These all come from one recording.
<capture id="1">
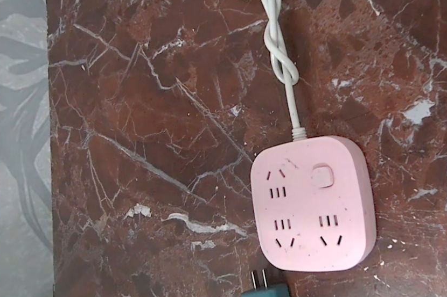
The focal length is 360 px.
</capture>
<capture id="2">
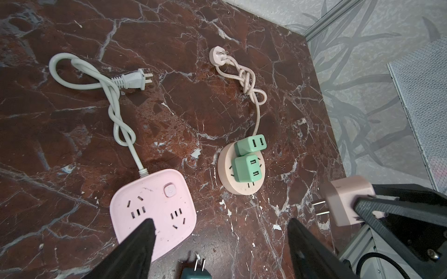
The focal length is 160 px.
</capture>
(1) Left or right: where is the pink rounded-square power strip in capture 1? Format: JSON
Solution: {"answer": "right"}
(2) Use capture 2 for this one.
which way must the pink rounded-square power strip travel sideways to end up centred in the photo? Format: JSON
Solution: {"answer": "right"}
